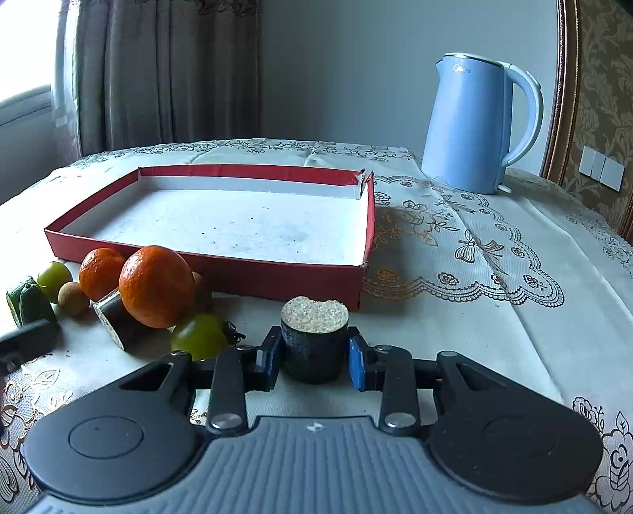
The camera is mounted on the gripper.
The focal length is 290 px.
Between the spot at pixel (281, 278) and the spot at pixel (476, 192), the one that lies farther from the camera is the spot at pixel (476, 192).
Measured from the camera, the spot at pixel (455, 290) is 8.4 in away.
From the camera's viewpoint, the closer of the spot at pixel (275, 64) and the spot at pixel (539, 280) is the spot at pixel (539, 280).
